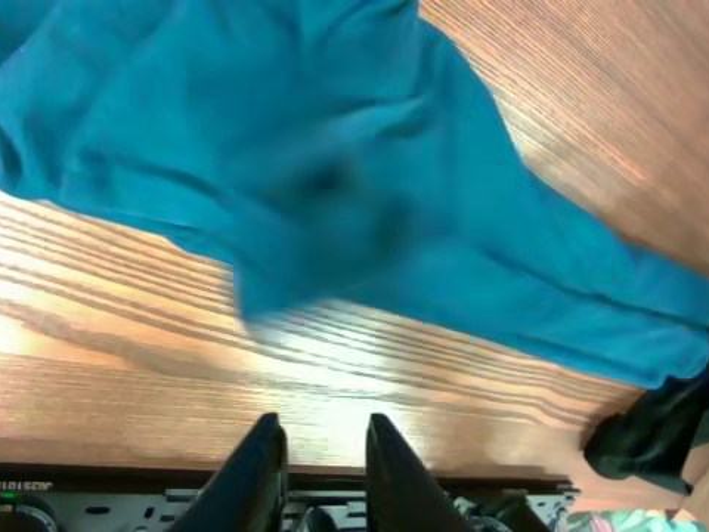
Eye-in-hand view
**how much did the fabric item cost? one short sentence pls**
I can't tell its price from the photo.

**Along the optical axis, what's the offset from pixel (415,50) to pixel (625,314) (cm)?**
Depth difference is 19 centimeters.

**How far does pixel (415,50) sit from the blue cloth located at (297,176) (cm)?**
Approximately 10 centimeters.

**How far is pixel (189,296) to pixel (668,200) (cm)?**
roughly 45 centimeters

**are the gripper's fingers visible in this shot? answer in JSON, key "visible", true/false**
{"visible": true}

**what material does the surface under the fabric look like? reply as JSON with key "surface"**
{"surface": "wood"}

